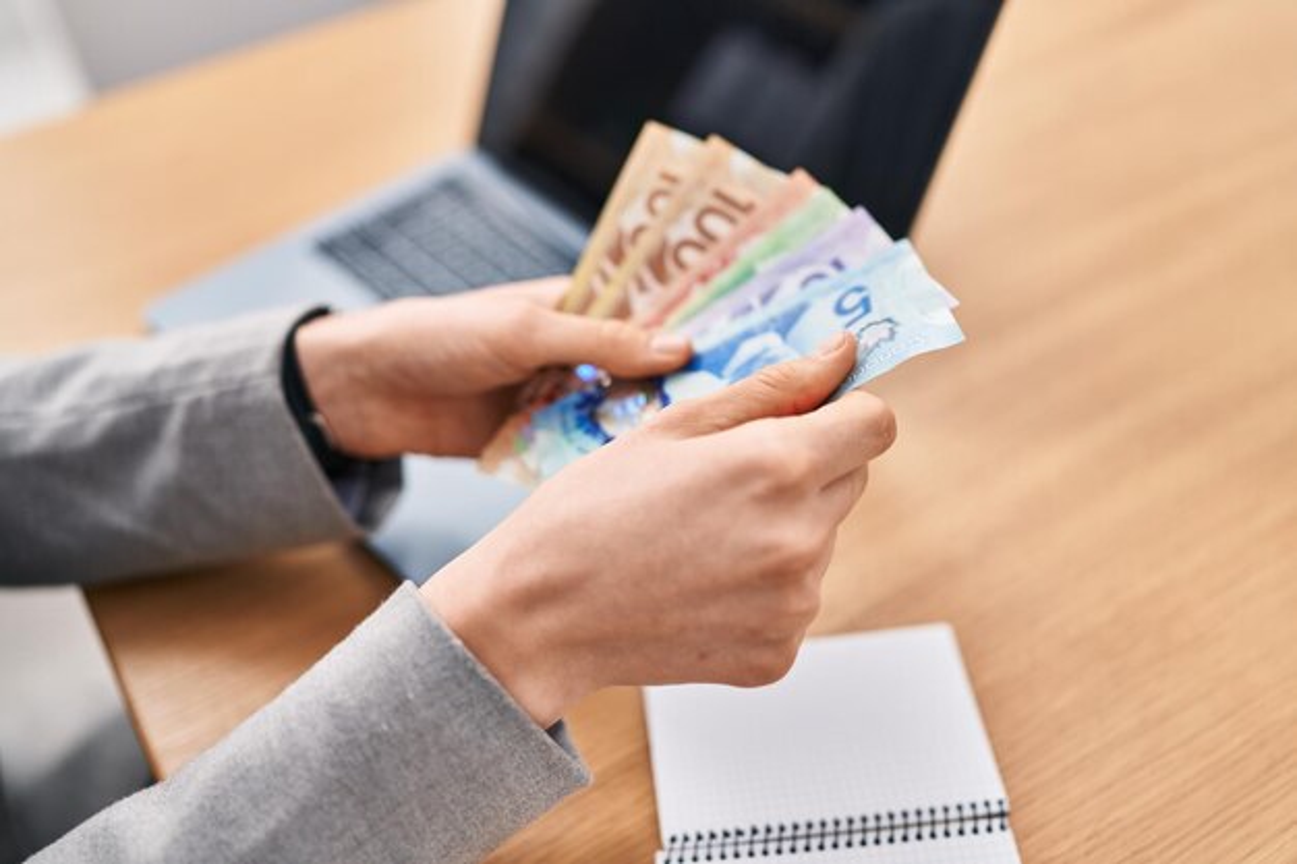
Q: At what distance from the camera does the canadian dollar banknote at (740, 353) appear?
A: 59.6 centimetres
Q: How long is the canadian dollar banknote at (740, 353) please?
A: 14.5 centimetres
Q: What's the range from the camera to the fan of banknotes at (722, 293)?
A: 62.0 centimetres
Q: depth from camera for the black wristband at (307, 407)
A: 65.0 centimetres
